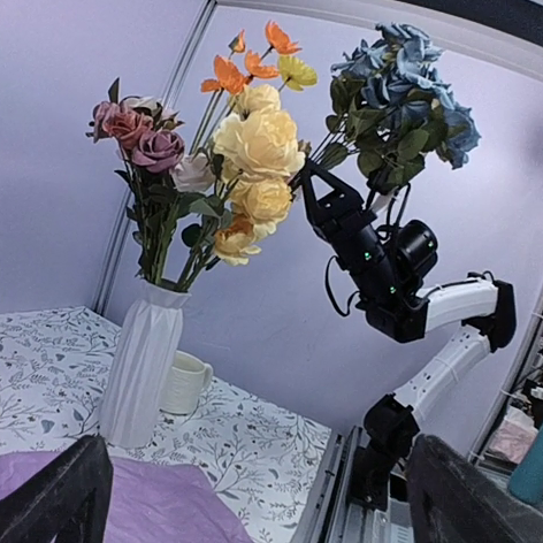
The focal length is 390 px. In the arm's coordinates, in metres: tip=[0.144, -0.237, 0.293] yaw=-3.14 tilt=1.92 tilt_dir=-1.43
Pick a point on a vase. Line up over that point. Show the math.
Vase: pixel (152, 324)
Going straight down, the gripper lands: below the image
Error right in the image: about -0.105 m
Error up in the image: about 0.372 m
Image right, in the arm's axes = (cos(yaw), sin(yaw)) = (cos(-3.14), sin(-3.14)) = (-1.000, -0.002)
Image up, in the arm's axes = (-sin(yaw), cos(yaw)) = (0.002, -1.000)
Move = error right * image right + error up * image up = -0.105 * (-1.000, -0.002) + 0.372 * (0.002, -1.000) = (0.106, -0.372) m
Target = tip + move = (0.144, -0.237) + (0.106, -0.372) = (0.250, -0.609) m
Length of the move = sqrt(0.106^2 + (-0.372)^2) = 0.387 m
Already lined up (within 0.02 m)? 0.387 >= 0.02, so no
